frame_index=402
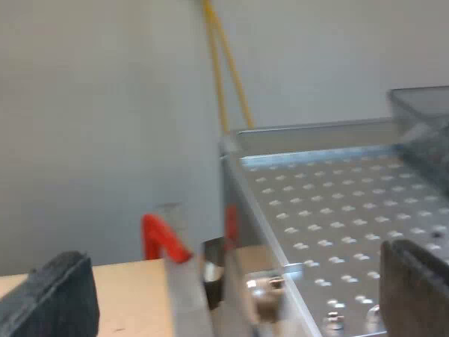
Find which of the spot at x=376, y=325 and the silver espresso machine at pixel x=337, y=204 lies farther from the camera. silver espresso machine at pixel x=337, y=204
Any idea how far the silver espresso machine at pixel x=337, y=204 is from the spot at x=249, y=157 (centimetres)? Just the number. 9.0
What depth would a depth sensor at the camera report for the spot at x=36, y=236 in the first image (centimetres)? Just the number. 87.8
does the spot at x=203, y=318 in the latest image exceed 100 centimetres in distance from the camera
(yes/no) no
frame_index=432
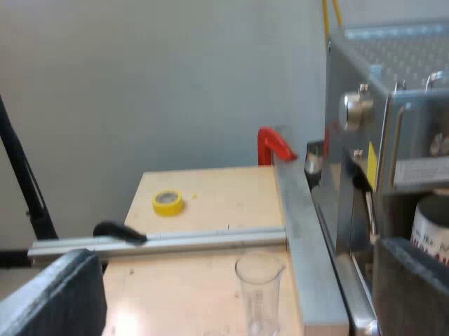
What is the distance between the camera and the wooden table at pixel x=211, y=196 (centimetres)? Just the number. 82.0
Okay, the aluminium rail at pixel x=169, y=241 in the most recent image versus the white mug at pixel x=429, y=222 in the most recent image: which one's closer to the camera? white mug
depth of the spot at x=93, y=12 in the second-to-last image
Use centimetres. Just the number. 73.9
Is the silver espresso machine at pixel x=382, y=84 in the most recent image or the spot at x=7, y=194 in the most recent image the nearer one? silver espresso machine at pixel x=382, y=84 in the most recent image
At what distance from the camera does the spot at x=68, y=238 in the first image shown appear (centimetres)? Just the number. 89.7
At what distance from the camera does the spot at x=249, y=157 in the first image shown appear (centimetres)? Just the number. 40.0
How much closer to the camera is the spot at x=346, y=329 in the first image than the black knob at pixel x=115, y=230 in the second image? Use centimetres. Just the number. 43.0
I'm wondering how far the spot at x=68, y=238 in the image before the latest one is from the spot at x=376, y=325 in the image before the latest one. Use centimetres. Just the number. 76.0
